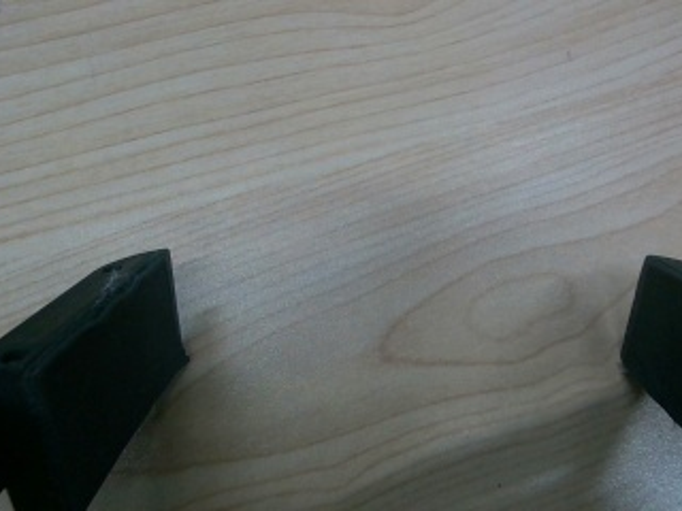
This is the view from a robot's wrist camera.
distance the point at (361,107) to the point at (261,147) (mm) = 29
viewer distance to the point at (435,190) (mm) = 113
dist the point at (580,469) to the point at (435,190) (mm) = 67
Euclidean the point at (410,309)–the point at (139,94) (mm) = 94
the point at (361,107) behind the point at (580,469) (depth) (mm) = 38
the point at (139,94) depth value (mm) = 129
the point at (261,147) distance to camera (mm) = 120
